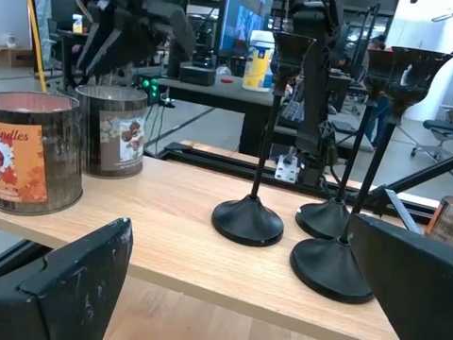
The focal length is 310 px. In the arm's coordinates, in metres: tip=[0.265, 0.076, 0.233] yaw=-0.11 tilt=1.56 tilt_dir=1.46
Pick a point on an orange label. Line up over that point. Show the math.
Orange label: pixel (13, 149)
Going straight down, the gripper lands: below the image
Error right in the image ≈ -0.155 m
Error up in the image ≈ 0.123 m
Image right, in the arm's axes = (cos(yaw), sin(yaw)) = (cos(-0.11), sin(-0.11)) = (0.994, -0.110)
Image up, in the arm's axes = (-sin(yaw), cos(yaw)) = (0.110, 0.994)
Move = error right × image right + error up × image up = -0.155 × (0.994, -0.110) + 0.123 × (0.110, 0.994) = (-0.141, 0.139) m
Goal = tip + move = (0.265, 0.076) + (-0.141, 0.139) = (0.124, 0.215) m
Distance to move = √((-0.141)² + 0.139²) = 0.198 m
Lined up before the move (within 0.02 m)? 0.198 ≥ 0.02, so no
